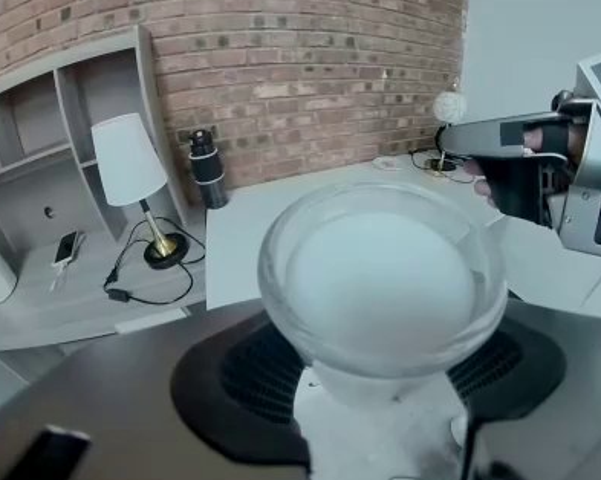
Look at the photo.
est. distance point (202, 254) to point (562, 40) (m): 1.529
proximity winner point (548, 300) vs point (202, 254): point (202, 254)
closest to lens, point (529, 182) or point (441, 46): point (529, 182)
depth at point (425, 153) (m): 1.005
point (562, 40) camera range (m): 0.287
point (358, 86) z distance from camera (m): 0.756
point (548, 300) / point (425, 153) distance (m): 1.042
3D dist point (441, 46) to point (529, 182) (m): 1.121
